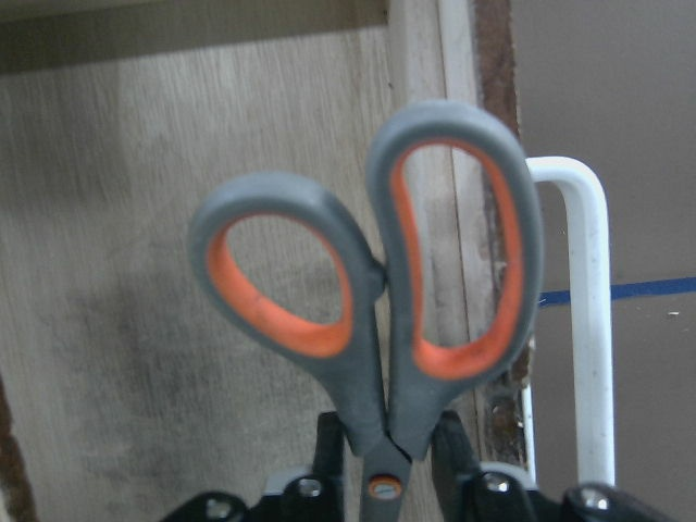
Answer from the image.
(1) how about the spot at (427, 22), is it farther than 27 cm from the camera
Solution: no
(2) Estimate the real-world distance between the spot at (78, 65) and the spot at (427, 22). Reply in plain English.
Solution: Best guess: 11.9 cm.
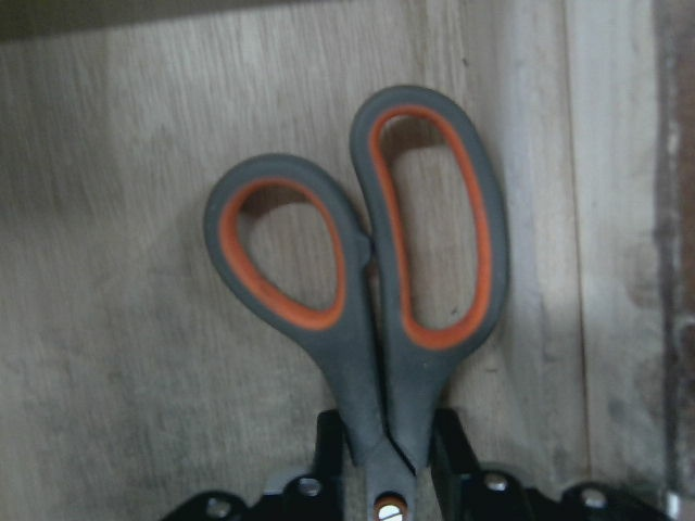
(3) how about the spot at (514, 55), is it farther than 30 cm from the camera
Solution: no
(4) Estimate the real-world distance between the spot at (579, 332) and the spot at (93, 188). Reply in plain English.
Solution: Best guess: 12.7 cm.
